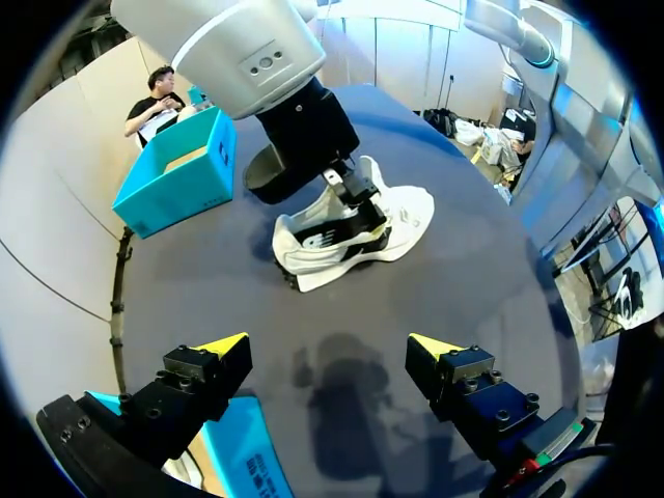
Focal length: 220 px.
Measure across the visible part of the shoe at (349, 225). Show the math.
True size: about 13.0 cm
Edges: (324, 191), (374, 260)
Size in the image = sqrt((374 - 324)^2 + (260 - 191)^2) = 85 px
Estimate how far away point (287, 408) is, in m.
0.253
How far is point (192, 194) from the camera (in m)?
0.405
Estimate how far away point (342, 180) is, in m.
0.198
